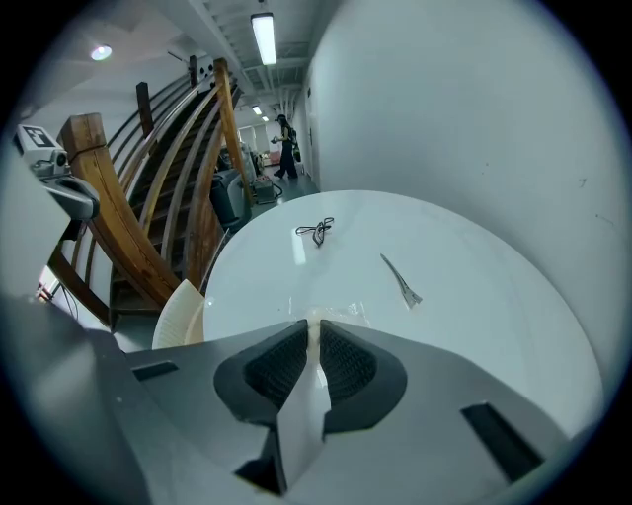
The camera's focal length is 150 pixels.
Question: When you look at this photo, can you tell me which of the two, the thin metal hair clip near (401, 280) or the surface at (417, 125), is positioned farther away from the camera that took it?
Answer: the surface at (417, 125)

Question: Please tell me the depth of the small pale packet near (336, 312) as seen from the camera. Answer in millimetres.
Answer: 158 millimeters

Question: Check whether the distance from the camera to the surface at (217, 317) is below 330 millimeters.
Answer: yes

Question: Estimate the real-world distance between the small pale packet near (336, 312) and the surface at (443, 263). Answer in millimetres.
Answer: 189 millimeters

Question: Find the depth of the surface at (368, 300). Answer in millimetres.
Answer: 165 millimeters

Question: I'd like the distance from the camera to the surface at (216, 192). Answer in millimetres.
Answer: 1398 millimeters

